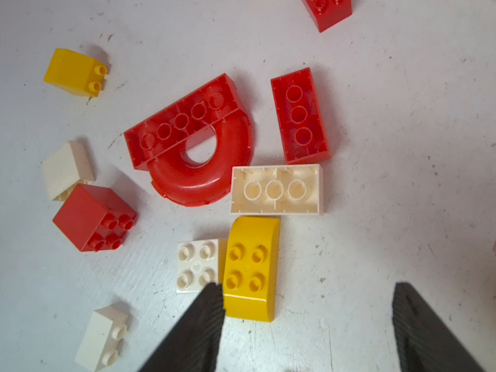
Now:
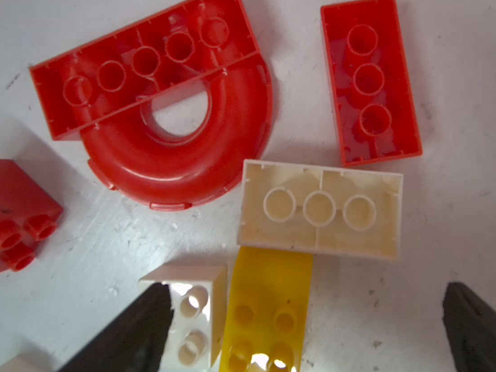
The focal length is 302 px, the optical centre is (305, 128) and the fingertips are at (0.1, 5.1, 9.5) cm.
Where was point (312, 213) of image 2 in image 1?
[271, 193]
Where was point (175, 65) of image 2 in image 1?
[196, 121]
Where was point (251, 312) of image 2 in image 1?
[239, 253]
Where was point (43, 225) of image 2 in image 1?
[127, 220]
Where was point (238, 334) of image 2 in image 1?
[232, 267]
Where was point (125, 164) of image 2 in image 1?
[171, 180]
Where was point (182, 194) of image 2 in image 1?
[203, 195]
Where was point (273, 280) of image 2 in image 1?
[251, 233]
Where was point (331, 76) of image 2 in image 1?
[278, 115]
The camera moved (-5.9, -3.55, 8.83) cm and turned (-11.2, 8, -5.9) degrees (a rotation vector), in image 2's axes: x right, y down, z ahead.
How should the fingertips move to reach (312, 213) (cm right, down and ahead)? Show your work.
In image 1: (271, 193)
Lens distortion: small
Without the rotation = (271, 193) rotated by (11.2, -8, 5.9) degrees = (225, 128)
Parallax in x = 225 - 312 = -87 px
Pixels from centre = 225 - 305 = -80 px
Depth = (focal length * move right - pixels from centre * move ahead) / parallax = (302 * (-5.9) - (-80) * 8.83) / (-87) = (-1781.8 - (-706.4)) / (-87) = -1075.4 / (-87) = 12.4 cm
Right of the camera: about 0.3 cm
Down from the camera: about 3.2 cm
From the fingertips = (right, down, depth) - fingertips = (0.3, 3.2, 12.4) - (0.1, 5.1, 9.5) = (0.2, -1.9, 2.9) cm
Would closing now pinch that exact spot? no
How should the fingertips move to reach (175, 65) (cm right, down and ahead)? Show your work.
In image 1: (196, 121)
Lens distortion: small
Without the rotation = (196, 121) rotated by (11.2, -8, 5.9) degrees = (146, 44)
Parallax in x = 146 - 175 = -29 px
Pixels from centre = 146 - 305 = -159 px
Depth = (focal length * move right - pixels from centre * move ahead) / parallax = (302 * (-5.9) - (-159) * 8.83) / (-29) = (-1781.8 - (-1403.97)) / (-29) = -377.83 / (-29) = 13.0 cm
Right of the camera: about -5.6 cm
Down from the camera: about -2.5 cm
From the fingertips = (right, down, depth) - fingertips = (-5.6, -2.5, 13.0) - (0.1, 5.1, 9.5) = (-5.7, -7.6, 3.5) cm
Would closing now pinch that exact spot? no
